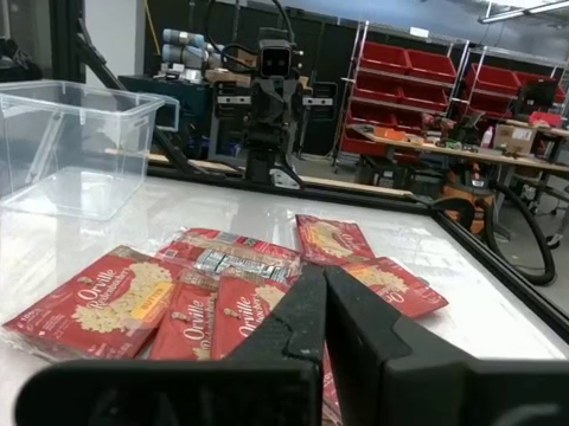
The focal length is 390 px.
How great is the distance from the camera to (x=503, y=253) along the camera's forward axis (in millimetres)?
2895

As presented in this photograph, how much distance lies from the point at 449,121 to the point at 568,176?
1.08m

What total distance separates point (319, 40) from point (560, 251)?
2.98m

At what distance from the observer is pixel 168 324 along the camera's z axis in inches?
12.26

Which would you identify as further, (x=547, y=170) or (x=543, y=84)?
(x=543, y=84)

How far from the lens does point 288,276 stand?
17.00 inches

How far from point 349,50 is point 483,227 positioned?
90.84 inches

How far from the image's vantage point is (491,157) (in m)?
3.00

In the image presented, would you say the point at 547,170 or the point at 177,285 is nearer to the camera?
the point at 177,285

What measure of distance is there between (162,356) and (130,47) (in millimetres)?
4409

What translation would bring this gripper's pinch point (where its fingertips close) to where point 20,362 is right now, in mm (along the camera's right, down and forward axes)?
(-200, 89, 163)

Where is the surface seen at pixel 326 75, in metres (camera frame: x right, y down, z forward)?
(0.454, -1.487, 4.117)

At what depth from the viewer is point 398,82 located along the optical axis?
404.7cm

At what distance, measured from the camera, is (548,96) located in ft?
12.44

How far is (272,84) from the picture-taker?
1.778 ft

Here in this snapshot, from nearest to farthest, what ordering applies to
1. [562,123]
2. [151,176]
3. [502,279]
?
[502,279] < [151,176] < [562,123]

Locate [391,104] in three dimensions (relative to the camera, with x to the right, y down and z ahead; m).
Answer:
(1.122, -1.135, 4.000)

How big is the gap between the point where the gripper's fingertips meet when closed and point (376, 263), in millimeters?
386

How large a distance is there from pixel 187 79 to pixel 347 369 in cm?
280.6

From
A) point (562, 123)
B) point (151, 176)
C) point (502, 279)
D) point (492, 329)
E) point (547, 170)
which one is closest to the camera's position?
point (492, 329)

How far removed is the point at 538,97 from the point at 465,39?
107.4cm

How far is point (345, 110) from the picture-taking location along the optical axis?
159.42 inches

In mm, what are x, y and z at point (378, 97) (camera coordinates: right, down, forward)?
(986, -1210, 4001)

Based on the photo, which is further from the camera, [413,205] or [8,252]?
[413,205]

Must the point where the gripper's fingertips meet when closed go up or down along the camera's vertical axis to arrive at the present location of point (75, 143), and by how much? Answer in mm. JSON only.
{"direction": "up", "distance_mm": 103}

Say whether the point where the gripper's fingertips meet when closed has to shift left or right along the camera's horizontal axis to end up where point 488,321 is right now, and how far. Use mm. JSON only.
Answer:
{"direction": "right", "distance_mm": 223}

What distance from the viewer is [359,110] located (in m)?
4.08
